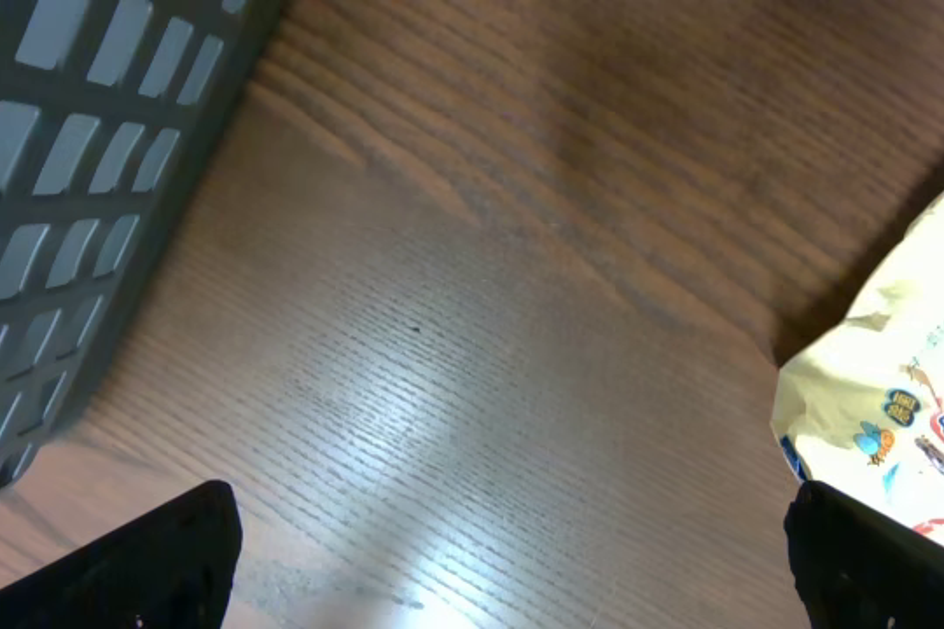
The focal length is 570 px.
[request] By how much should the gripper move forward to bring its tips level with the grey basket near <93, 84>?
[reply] 9.3 cm
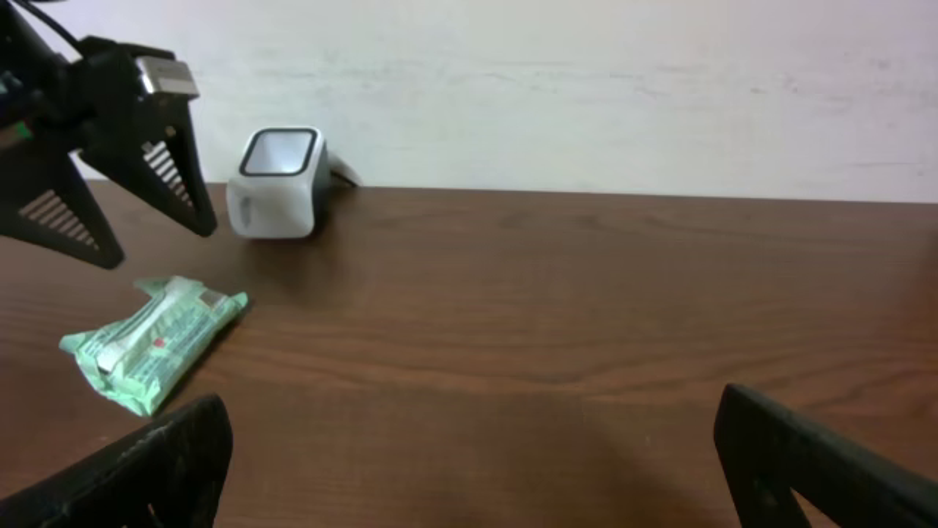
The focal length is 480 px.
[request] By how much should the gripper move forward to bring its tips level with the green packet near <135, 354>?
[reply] 17.2 cm
